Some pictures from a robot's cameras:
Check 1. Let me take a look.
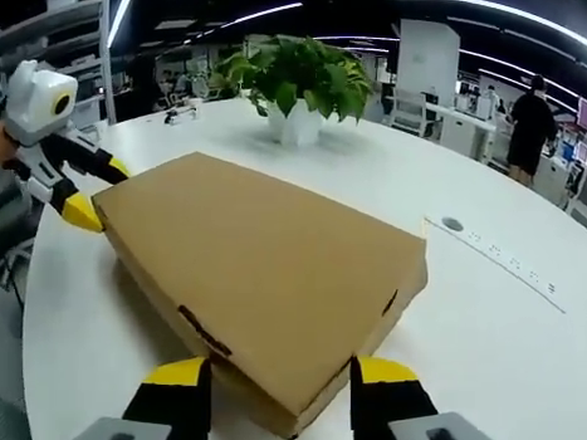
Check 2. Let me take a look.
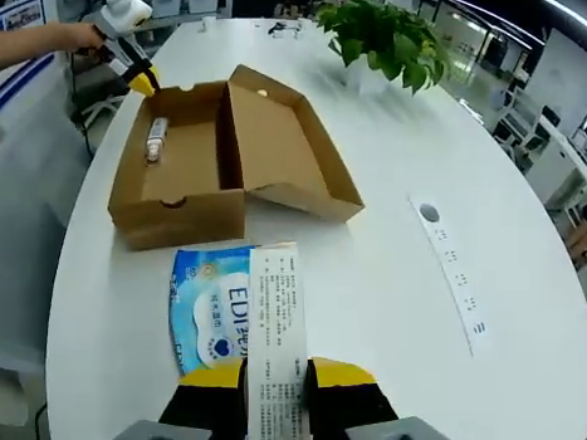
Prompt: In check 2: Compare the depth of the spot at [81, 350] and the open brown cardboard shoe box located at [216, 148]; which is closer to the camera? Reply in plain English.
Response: The spot at [81, 350], by the look of it.

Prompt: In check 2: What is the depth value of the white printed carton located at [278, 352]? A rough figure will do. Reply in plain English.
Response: Close to 0.11 metres.

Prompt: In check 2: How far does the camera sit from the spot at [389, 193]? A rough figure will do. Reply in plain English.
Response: Looks like 0.43 metres.

